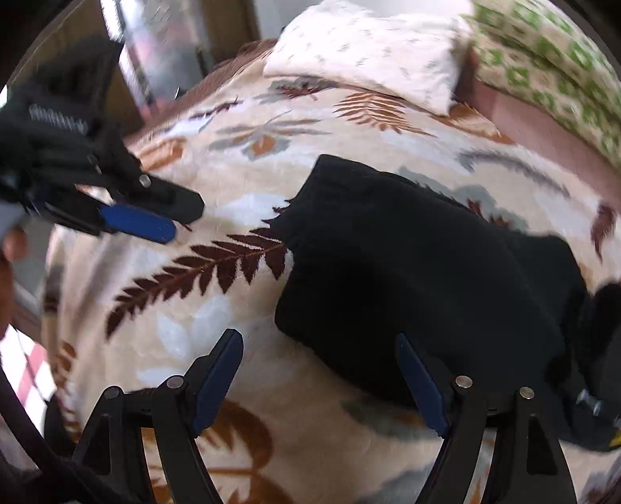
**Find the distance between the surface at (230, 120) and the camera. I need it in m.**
0.351m

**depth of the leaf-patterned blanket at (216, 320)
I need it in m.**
0.148m

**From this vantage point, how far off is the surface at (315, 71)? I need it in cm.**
36.4cm

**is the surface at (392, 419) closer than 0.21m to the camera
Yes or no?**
Yes

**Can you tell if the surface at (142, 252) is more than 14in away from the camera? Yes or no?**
No

